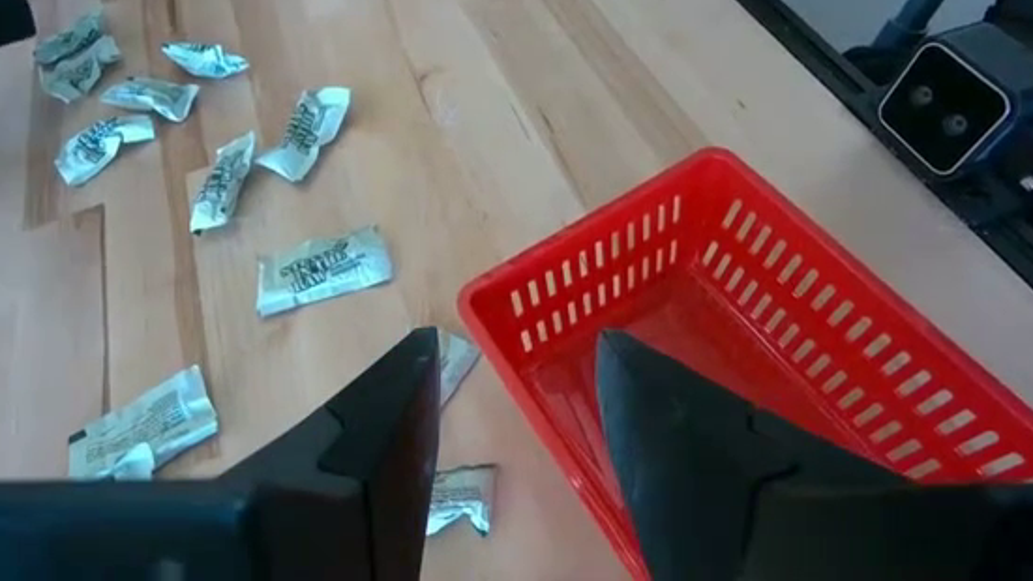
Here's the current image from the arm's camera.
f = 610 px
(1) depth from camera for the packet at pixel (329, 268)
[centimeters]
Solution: Maybe 27.1 cm.
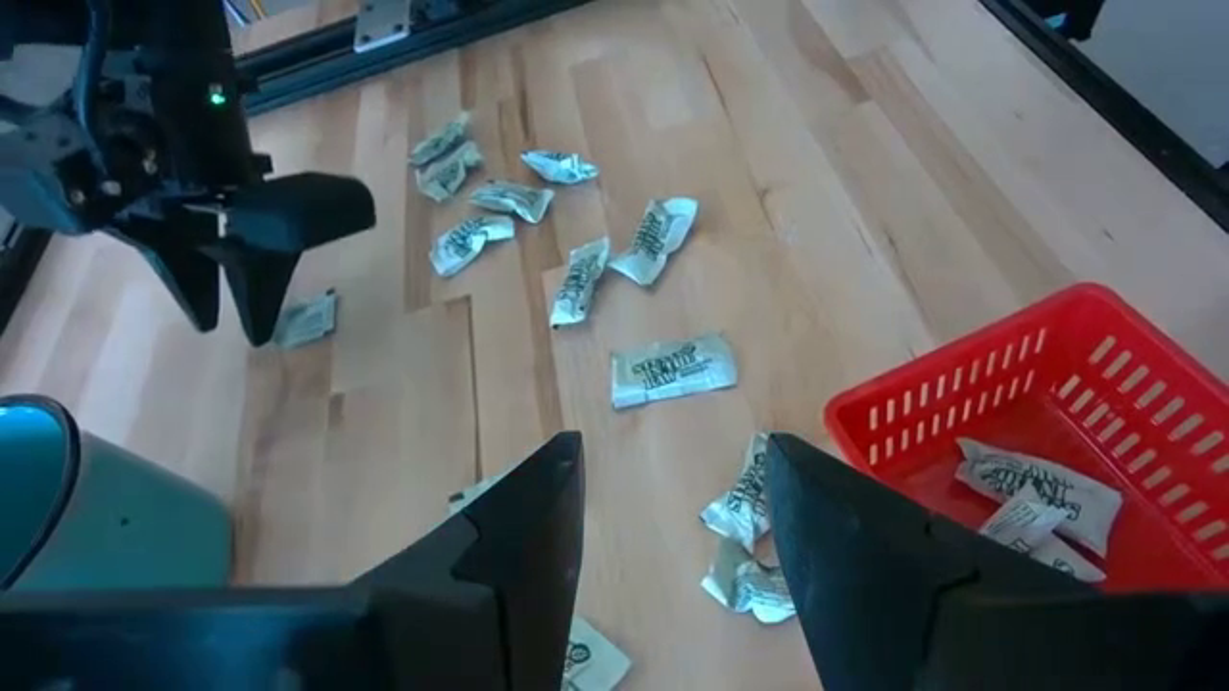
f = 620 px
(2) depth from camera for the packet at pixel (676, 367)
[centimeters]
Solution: Maybe 30.1 cm.
